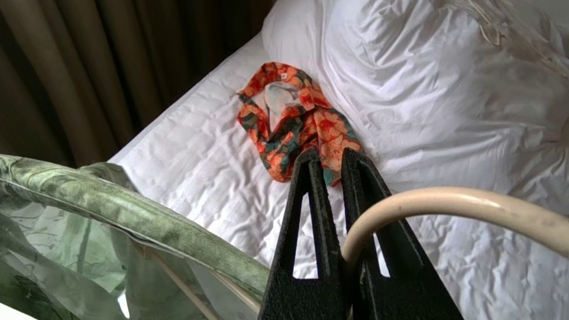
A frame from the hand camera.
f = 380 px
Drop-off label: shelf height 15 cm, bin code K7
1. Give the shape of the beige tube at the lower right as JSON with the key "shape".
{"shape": "curved arc"}
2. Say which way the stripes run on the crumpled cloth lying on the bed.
No stripes; it has a floral pattern.
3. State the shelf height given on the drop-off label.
The shelf height is 15 cm.
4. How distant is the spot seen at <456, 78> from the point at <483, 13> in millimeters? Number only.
196
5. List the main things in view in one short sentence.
In view are a crumpled orange patterned cloth, white bedding, dark curtains, a green-rimmed see-through mesh item, a beige tube and black gripper fingers.
